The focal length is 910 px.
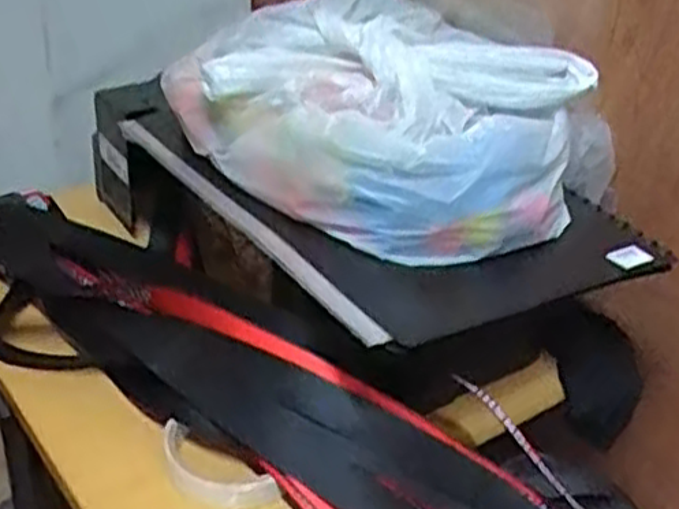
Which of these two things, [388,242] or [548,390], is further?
[548,390]

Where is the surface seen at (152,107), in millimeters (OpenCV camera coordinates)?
(-157, -124, 770)

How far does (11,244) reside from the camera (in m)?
0.771

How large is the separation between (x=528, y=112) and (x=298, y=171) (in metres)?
0.159

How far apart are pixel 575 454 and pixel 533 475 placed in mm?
90

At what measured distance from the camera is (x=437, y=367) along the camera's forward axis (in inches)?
25.07

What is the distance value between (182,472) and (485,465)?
0.600 feet

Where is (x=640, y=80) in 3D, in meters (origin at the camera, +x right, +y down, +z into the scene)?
(0.224, -0.130, 0.670)

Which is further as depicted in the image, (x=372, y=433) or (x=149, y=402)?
(x=149, y=402)

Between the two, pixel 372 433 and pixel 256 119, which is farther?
pixel 256 119

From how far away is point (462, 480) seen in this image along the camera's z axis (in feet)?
1.762

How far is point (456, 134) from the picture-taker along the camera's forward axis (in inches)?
22.51

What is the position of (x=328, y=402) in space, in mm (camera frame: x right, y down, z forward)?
(-6, 89, 548)

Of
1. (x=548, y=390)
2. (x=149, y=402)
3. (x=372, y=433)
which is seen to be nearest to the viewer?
(x=372, y=433)

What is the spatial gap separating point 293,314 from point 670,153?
30.6 centimetres

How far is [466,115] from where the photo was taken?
0.586 metres

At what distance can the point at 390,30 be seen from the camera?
618mm

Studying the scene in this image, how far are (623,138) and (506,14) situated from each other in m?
0.137

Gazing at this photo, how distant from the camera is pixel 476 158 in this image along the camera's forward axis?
55.7 centimetres

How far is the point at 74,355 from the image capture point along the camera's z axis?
0.637m

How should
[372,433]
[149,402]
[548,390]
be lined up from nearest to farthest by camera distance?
[372,433] < [149,402] < [548,390]

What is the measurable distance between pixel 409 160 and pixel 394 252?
0.191 feet

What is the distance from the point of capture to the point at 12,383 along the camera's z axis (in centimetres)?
64.8
